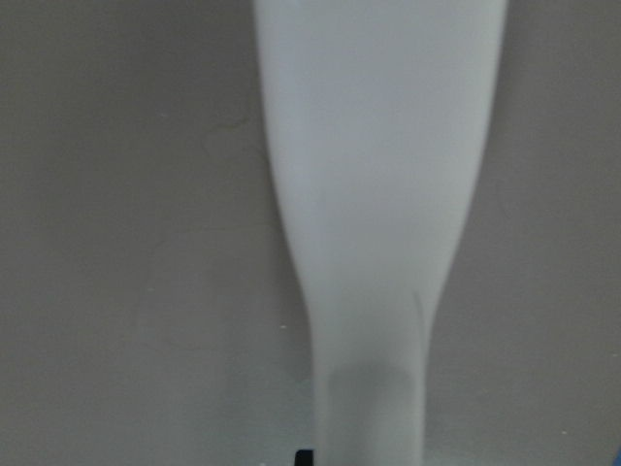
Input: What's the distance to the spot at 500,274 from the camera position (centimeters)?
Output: 21.5 cm.
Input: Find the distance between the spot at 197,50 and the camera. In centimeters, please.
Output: 18.2 cm.
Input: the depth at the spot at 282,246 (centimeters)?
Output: 21.4 cm.
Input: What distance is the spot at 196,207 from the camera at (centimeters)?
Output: 20.9 cm.
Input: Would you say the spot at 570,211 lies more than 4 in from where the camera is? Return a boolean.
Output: True
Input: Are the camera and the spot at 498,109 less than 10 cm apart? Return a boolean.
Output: False
